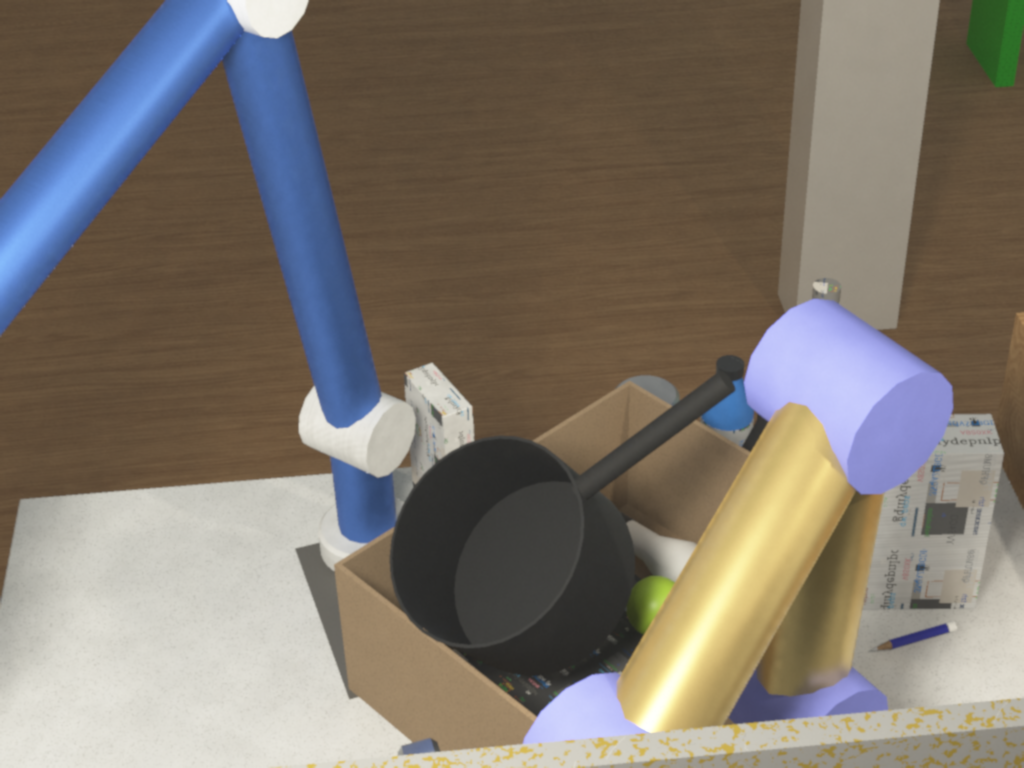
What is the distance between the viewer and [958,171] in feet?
12.962

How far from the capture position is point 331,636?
181.1 cm

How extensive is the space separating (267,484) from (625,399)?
436 mm

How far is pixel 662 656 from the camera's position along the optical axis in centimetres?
125.0

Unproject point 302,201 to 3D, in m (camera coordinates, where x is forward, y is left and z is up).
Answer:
(1.563, 0.186, 0.162)

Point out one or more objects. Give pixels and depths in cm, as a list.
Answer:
- pencil [918, 636]: 177.7 cm

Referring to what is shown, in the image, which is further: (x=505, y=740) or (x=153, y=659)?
(x=153, y=659)

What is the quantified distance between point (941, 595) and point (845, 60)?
152.5cm

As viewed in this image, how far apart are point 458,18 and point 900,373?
352.2 cm

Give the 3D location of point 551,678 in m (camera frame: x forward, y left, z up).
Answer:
(1.736, -0.039, -0.291)

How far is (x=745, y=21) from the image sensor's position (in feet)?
15.007

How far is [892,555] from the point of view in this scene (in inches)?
69.83

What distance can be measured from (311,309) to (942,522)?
2.156 ft

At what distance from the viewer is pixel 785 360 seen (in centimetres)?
131.7

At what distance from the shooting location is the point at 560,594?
4.996 feet

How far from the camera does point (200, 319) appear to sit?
140.62 inches

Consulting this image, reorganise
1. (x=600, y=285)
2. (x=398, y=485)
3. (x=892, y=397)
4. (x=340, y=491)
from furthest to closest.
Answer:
(x=600, y=285) > (x=398, y=485) > (x=340, y=491) > (x=892, y=397)

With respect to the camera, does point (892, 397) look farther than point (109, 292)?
No
